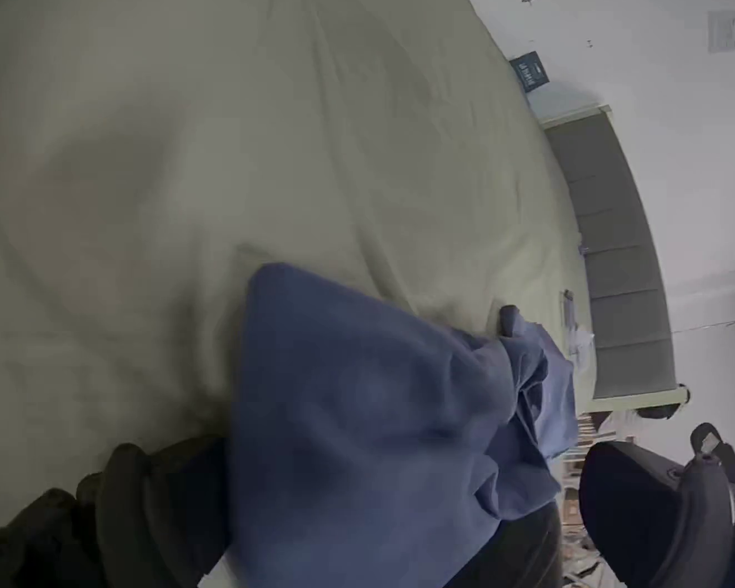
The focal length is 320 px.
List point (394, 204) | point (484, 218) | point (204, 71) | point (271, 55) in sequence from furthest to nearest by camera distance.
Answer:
1. point (484, 218)
2. point (394, 204)
3. point (271, 55)
4. point (204, 71)

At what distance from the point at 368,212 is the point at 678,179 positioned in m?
2.261

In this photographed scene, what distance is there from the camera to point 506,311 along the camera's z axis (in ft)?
0.916

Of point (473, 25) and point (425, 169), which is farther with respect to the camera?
point (473, 25)

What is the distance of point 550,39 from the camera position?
742mm

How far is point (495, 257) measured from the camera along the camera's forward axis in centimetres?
29.2

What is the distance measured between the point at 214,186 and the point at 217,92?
40 millimetres

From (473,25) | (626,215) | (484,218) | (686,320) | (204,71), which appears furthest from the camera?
(686,320)

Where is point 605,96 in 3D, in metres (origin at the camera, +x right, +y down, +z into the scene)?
(0.970, -0.866, 0.898)

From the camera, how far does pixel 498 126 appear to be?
40.6 cm

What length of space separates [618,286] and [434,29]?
92.2 centimetres

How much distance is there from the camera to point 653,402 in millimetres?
655

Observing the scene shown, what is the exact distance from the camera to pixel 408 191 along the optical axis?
18.8 centimetres

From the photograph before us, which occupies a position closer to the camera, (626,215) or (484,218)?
(484,218)

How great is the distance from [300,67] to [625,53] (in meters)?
1.374

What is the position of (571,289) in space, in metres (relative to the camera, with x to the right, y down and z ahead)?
(0.536, -0.014, 0.713)

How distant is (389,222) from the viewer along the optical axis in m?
0.169

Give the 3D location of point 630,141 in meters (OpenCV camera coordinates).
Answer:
(1.296, -0.801, 1.084)

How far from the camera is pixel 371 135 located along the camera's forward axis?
16.5 centimetres

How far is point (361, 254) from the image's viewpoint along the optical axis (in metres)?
0.151

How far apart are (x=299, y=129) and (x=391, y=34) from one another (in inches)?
6.58

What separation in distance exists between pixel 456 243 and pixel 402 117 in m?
0.101

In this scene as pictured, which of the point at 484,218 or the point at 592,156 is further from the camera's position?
the point at 592,156
